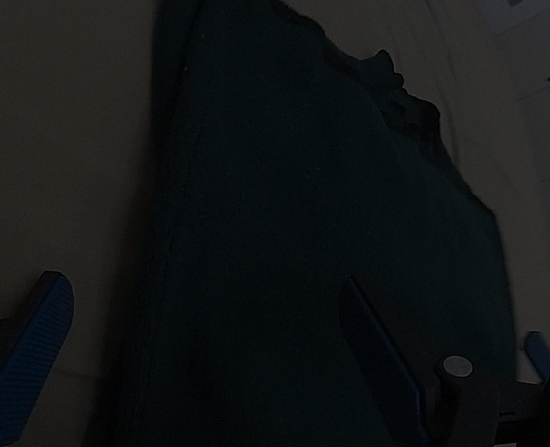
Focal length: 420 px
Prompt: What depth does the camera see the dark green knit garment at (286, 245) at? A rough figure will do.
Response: 18 centimetres

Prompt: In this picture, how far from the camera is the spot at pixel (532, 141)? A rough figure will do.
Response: 194 centimetres

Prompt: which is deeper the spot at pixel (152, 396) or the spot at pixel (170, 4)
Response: the spot at pixel (170, 4)

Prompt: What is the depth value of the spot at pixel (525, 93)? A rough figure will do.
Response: 202 centimetres

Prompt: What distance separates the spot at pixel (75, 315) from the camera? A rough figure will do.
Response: 11 centimetres

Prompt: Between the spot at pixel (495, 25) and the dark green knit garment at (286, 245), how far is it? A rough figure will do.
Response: 267 centimetres

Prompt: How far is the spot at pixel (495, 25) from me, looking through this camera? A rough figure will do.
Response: 215 centimetres

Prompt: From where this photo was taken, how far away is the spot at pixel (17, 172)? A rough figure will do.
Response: 11 centimetres

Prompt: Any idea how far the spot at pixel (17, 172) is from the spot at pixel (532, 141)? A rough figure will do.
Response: 238 centimetres

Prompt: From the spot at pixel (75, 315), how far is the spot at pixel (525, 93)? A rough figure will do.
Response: 252 centimetres

